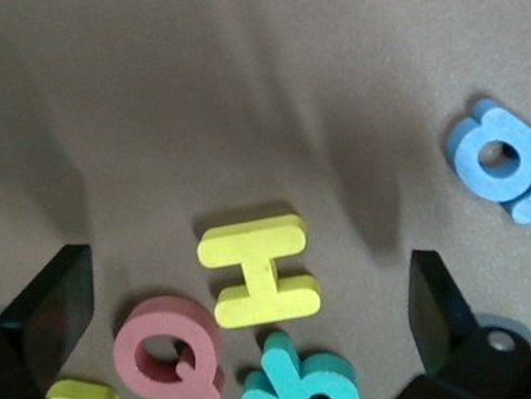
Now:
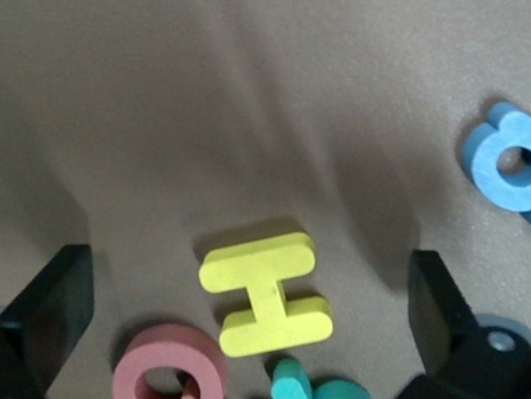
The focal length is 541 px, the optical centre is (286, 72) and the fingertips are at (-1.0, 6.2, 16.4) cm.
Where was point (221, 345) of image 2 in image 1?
[216, 317]
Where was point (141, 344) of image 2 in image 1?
[141, 313]
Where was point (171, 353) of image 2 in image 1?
[169, 323]
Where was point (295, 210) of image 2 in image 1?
[289, 193]
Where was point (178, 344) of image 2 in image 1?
[176, 314]
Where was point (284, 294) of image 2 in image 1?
[276, 271]
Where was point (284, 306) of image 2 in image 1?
[276, 282]
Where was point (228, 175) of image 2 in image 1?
[227, 158]
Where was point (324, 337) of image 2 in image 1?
[312, 312]
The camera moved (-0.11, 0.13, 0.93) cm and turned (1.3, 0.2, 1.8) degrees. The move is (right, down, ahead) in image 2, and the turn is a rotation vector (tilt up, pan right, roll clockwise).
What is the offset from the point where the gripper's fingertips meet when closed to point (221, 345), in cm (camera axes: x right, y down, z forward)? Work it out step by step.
In image 1: (216, 317)
Lens distortion: small
Corrected for the turn = (216, 317) rotated by (-1.3, -0.2, -1.8) degrees = (221, 334)
Parallax in y = 334 - 345 = -11 px
Pixels from centre = 334 - 72 = 262 px
Depth = (focal length × move down - pixels from centre × move ahead) / parallax = (541 × 0.13 - 262 × 0.93) / (-11) = (70.33 - 243.66) / (-11) = -173.33 / (-11) = 15.8 cm
Right of the camera = (x - centre x) × depth / focal length = (221 - 286) × 15.8 / 541 = -1.9 cm
Down from the camera = (y - centre y) × depth / focal length = (345 - 72) × 15.8 / 541 = 8.0 cm
Offset = (right, down, depth) - fingertips = (-1.9, 8.0, 15.8) - (-1.0, 6.2, 16.4) = (-0.9, 1.8, -0.6) cm
Would the fingertips close on that exact spot? maybe
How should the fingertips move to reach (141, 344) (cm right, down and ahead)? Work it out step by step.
In image 1: (141, 313)
Lens distortion: small
Corrected for the turn = (141, 313) rotated by (-1.3, -0.2, -1.8) degrees = (145, 333)
Parallax in y = 333 - 344 = -11 px
Pixels from centre = 333 - 72 = 261 px
Depth = (focal length × move down - pixels from centre × move ahead) / parallax = (541 × 0.13 - 261 × 0.93) / (-11) = (70.33 - 242.73) / (-11) = -172.4 / (-11) = 15.7 cm
Right of the camera = (x - centre x) × depth / focal length = (141 - 286) × 15.7 / 541 = -4.2 cm
Down from the camera = (y - centre y) × depth / focal length = (344 - 72) × 15.7 / 541 = 7.9 cm
Offset = (right, down, depth) - fingertips = (-4.2, 7.9, 15.7) - (-1.0, 6.2, 16.4) = (-3.2, 1.7, -0.7) cm
Would the fingertips close on that exact spot? maybe
